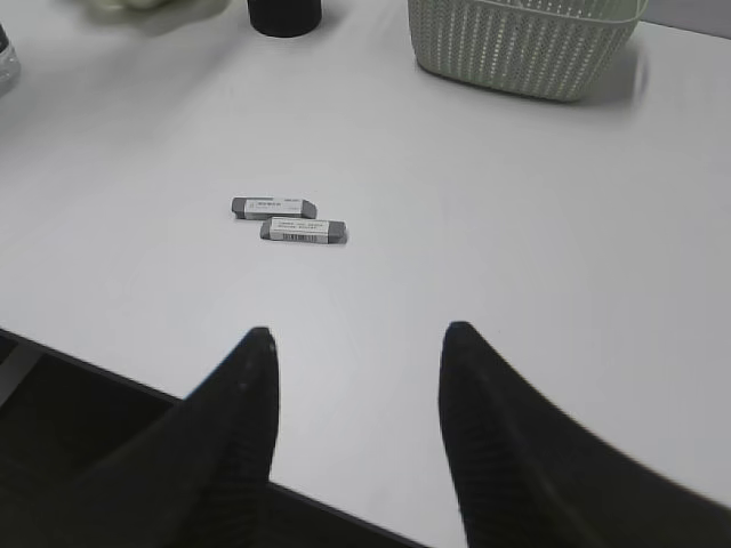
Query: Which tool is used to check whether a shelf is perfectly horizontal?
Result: A spirit level
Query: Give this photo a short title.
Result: Gripper Over a White Table
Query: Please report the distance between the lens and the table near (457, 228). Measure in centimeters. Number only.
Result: 42.9
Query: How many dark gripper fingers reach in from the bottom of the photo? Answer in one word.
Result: Two
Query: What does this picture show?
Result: Two small grey bars with white labels lie on a white table, with a woven-look basket behind them and dark gripper fingers in the foreground.
